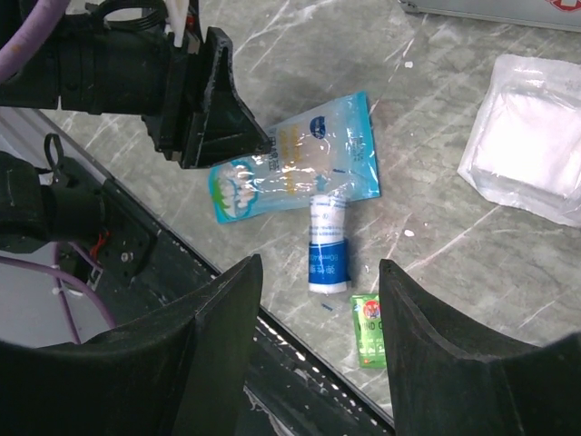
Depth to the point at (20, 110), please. 24.2 inches.
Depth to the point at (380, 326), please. 11.8 inches.
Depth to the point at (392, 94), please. 12.9 inches.
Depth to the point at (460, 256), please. 11.5 inches.
